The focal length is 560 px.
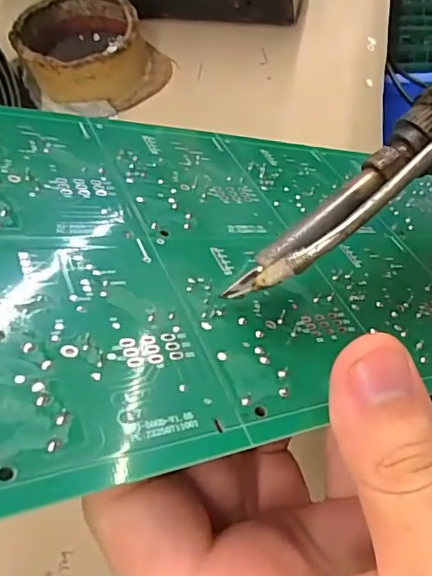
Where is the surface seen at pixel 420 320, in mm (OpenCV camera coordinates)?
(65, 10, 171)

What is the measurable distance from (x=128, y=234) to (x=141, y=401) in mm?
55

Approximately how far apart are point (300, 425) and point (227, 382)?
1.9 centimetres

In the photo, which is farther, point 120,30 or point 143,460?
point 120,30

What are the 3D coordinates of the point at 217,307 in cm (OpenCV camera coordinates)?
(0.1, 0.5, 14.8)

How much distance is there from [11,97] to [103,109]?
0.057m

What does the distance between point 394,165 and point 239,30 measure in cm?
32.9

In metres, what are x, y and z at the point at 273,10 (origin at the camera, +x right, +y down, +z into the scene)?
(0.044, -0.211, 0.412)

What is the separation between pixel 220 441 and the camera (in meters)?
0.118

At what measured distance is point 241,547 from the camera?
0.133m

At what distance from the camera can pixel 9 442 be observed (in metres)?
0.107

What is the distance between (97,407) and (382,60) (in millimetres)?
375

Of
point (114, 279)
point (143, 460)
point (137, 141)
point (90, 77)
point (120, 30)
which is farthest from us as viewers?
point (120, 30)

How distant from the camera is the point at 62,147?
182mm

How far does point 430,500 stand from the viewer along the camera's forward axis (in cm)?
11.2

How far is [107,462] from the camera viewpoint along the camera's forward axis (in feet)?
0.356

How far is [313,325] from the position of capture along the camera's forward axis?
0.502 ft

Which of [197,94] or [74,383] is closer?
[74,383]

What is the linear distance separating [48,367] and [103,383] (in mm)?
11

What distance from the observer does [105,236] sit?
0.156 meters

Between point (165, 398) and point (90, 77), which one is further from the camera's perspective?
point (90, 77)

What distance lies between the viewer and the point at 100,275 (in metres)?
0.144

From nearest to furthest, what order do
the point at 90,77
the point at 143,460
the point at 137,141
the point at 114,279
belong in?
the point at 143,460 → the point at 114,279 → the point at 137,141 → the point at 90,77
